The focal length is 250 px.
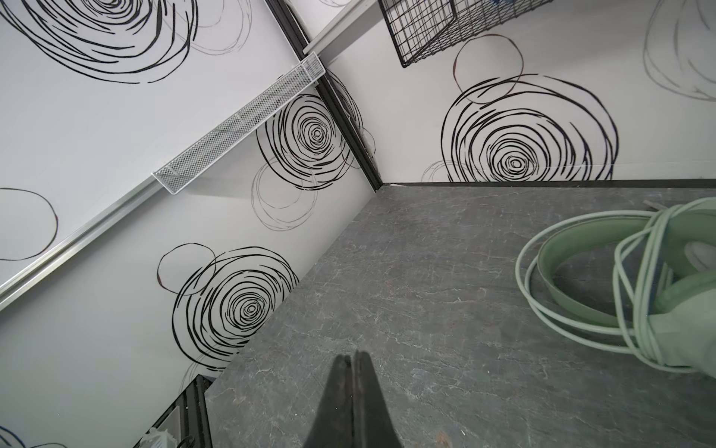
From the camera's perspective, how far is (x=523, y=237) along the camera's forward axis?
1.370 ft

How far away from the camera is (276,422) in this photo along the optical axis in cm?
41.9

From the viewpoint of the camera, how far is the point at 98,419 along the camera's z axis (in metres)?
0.529

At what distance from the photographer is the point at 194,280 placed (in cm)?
60.7

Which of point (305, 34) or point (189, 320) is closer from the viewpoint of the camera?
point (189, 320)

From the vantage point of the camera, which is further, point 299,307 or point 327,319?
point 299,307

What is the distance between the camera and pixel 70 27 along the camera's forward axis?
45.2cm

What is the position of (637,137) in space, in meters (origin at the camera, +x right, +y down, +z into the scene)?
(0.435, -0.121, 0.377)

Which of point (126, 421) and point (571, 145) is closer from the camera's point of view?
point (571, 145)

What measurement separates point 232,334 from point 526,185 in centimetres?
78.0

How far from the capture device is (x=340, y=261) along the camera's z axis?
25.74 inches

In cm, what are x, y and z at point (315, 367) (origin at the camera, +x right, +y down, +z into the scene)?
(-6.3, 24.8, 45.7)

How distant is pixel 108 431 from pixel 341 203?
2.458 ft

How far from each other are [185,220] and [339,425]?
648 mm

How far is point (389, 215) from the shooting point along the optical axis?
2.237 feet

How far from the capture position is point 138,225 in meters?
0.535

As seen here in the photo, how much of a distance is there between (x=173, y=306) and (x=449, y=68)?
78.1cm
